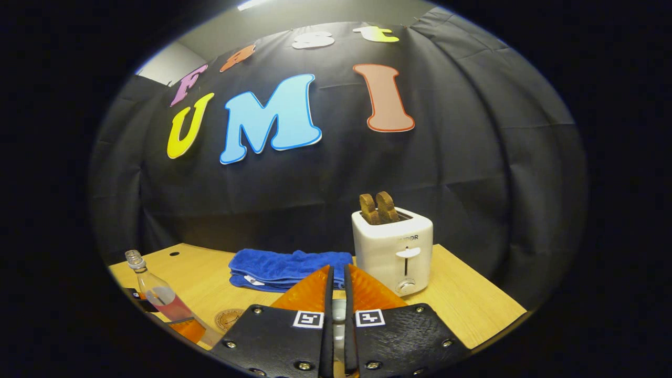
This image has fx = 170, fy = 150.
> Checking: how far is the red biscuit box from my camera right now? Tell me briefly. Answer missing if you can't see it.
missing
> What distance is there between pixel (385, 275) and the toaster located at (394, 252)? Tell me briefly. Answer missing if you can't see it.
I'd say 5.3 cm.
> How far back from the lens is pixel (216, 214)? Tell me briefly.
Maybe 48.0 cm.
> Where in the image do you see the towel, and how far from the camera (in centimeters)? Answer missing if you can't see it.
(286, 269), 36.3 cm
